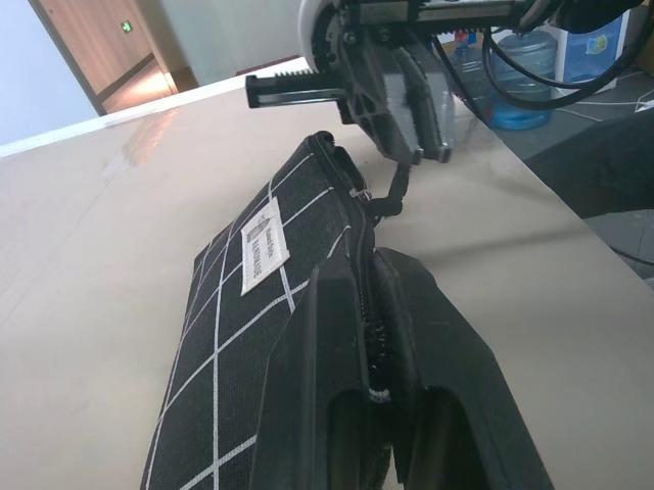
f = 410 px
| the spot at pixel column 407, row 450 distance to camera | 62 mm. |
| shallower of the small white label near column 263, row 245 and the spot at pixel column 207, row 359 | The spot at pixel column 207, row 359. |
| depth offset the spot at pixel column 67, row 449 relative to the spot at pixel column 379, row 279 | 116 mm. |
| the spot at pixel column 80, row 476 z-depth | 185 mm. |
